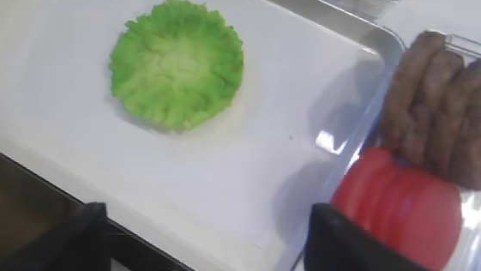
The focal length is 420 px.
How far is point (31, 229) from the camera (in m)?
1.19
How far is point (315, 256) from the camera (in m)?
0.11
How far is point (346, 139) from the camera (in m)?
0.36
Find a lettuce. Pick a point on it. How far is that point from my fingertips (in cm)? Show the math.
Where the fingertips would meet: pixel (207, 234), depth ≈ 12.2 cm
Lettuce: pixel (177, 66), depth ≈ 36.9 cm
Forward = object depth − fingertip depth = 36.9 − 12.2 = 24.7 cm
Right of the fingertips ≈ -2.8 cm
Down from the fingertips ≈ -9.7 cm
Distance = √(forward² + right² + down²) = √(24.7² + (-2.8)² + (-9.7)²) = 26.7 cm
